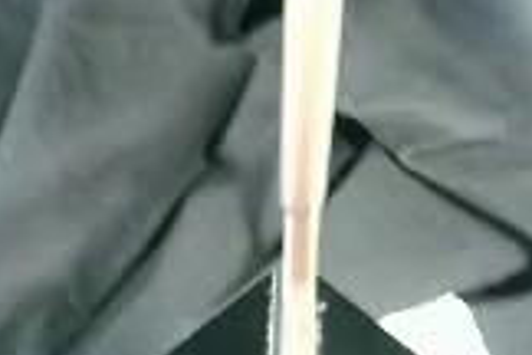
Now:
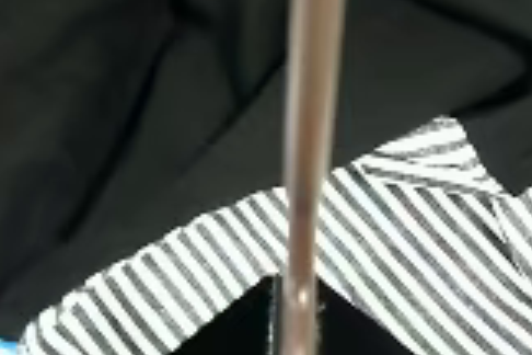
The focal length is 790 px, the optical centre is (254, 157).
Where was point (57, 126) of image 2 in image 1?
[76, 249]
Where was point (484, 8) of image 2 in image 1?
[499, 201]
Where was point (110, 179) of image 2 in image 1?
[118, 309]
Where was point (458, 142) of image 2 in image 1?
[462, 325]
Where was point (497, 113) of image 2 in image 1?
[504, 302]
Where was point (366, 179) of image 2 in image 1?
hidden
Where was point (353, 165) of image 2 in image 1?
hidden
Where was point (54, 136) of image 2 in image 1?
[71, 258]
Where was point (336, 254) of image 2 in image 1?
out of view
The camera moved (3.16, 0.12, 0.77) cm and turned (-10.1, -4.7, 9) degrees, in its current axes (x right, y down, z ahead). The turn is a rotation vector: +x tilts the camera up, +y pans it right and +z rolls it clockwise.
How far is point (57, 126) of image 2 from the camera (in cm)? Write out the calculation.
Same point in image 1: (76, 249)
Lens distortion: small
With the camera's turn undone = (76, 249) rotated by (10.1, 4.7, -9) degrees = (149, 131)
Parallax in x = 149 − 57 = 92 px
Pixels from centre = 149 − 254 = -105 px
Depth = (focal length × move right − pixels from centre × move ahead) / parallax = (790 × 3.16 − (-105) × 0.77) / 92 = (2496.4 − (-80.85)) / 92 = 2577.25 / 92 = 28.0 cm
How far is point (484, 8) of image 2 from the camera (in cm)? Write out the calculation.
Same point in image 1: (499, 201)
Lens distortion: small
With the camera's turn undone = (499, 201) rotated by (10.1, 4.7, -9) degrees = (568, 15)
Parallax in x = 568 − 484 = 84 px
Pixels from centre = 568 − 254 = 314 px
Depth = (focal length × move right − pixels from centre × move ahead) / parallax = (790 × 3.16 − 314 × 0.77) / 84 = (2496.4 − 241.78) / 84 = 2254.62 / 84 = 26.8 cm
